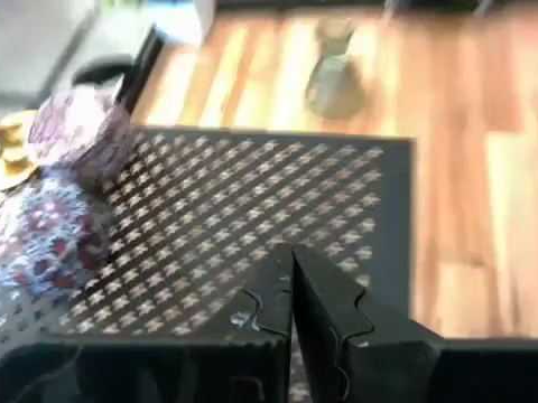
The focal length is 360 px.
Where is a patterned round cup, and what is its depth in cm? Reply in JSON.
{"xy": [43, 253], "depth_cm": 16.4}
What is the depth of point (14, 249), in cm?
16.4
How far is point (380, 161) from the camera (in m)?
0.197
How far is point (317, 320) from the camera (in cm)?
7.4
